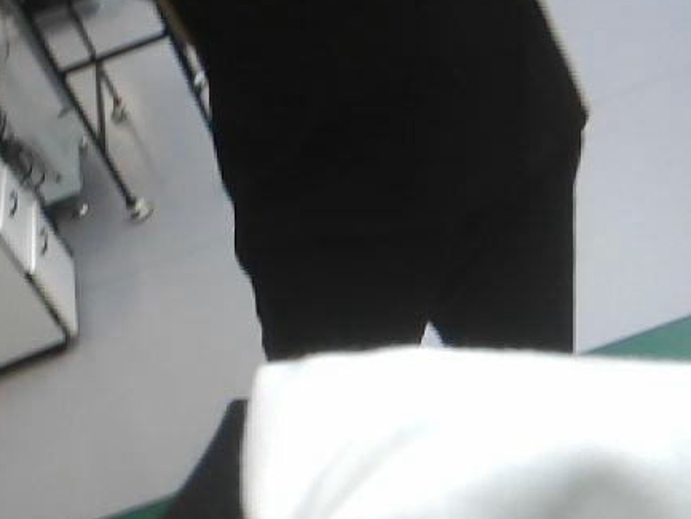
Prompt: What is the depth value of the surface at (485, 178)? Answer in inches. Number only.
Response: 28

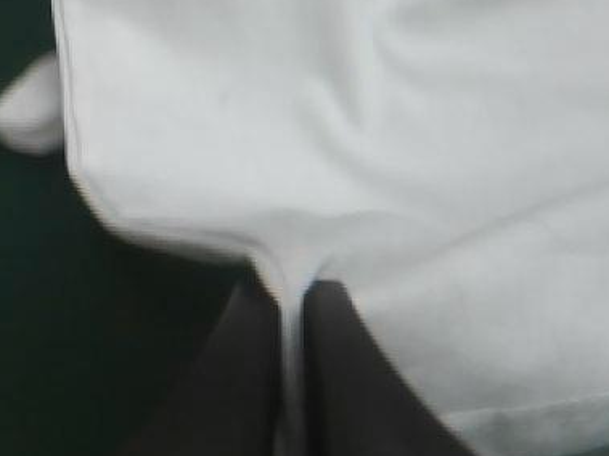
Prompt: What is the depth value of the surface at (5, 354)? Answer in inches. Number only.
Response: 10

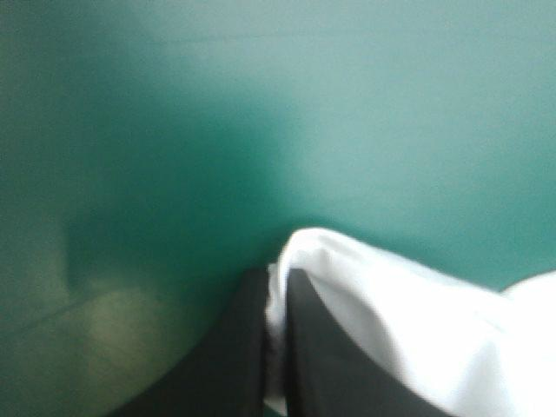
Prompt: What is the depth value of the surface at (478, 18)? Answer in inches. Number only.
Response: 4

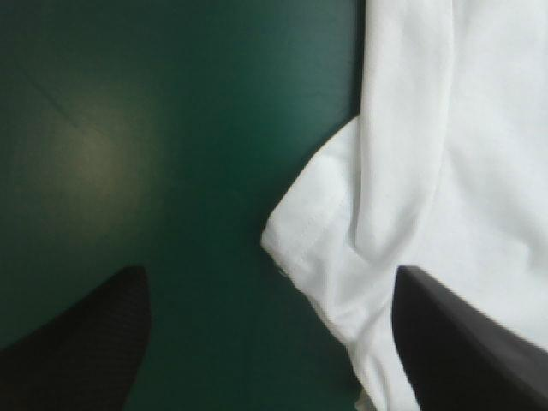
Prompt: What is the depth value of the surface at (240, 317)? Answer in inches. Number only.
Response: 9

